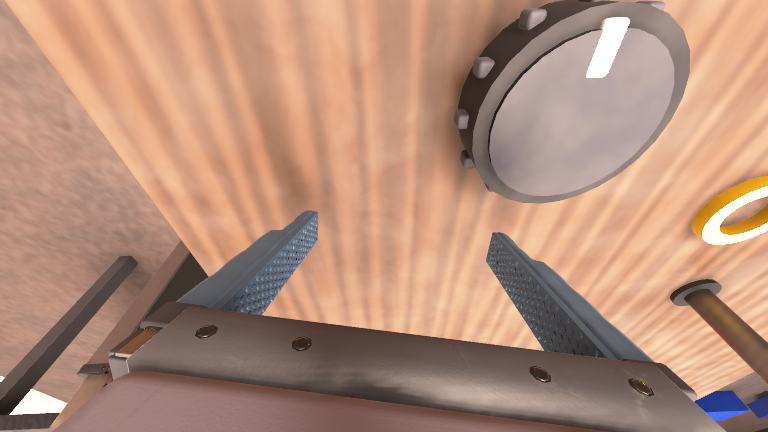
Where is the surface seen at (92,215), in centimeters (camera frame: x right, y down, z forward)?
(-128.0, -0.2, 120.8)

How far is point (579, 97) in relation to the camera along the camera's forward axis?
128 millimetres

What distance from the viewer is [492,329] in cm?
35.7

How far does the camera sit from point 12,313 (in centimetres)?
167.9

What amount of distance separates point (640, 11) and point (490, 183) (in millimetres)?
91

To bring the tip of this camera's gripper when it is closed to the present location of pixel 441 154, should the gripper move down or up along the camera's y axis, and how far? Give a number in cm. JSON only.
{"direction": "up", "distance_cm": 5.9}

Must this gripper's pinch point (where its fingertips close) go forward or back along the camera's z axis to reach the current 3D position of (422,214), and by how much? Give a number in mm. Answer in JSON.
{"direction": "forward", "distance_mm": 22}

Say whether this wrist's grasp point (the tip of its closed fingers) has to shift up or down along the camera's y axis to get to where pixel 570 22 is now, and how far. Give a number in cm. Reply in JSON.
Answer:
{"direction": "up", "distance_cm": 9.4}

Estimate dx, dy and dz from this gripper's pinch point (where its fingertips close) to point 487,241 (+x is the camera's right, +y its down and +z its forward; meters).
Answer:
(0.081, 0.008, 0.045)

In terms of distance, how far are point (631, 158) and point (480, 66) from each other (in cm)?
10.2

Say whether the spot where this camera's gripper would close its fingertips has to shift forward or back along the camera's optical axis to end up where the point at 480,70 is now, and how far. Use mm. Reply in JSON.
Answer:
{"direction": "back", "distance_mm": 74}

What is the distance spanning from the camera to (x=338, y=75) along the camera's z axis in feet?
0.525

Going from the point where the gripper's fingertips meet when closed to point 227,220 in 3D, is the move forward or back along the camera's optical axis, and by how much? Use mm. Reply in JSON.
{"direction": "forward", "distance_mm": 21}

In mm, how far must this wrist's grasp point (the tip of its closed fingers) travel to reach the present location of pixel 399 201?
30

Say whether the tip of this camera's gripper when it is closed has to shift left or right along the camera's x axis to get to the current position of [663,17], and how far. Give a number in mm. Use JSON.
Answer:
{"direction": "right", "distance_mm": 99}

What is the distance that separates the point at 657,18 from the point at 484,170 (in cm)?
8.9

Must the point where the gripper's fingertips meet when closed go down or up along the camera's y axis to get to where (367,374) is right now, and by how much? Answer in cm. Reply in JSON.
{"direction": "down", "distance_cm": 2.0}

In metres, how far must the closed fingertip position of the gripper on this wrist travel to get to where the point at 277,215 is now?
0.105

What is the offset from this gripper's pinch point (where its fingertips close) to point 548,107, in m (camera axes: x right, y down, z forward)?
(0.064, -0.067, -0.076)

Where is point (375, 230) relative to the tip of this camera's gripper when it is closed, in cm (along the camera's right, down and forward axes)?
(-2.2, -0.3, 3.3)
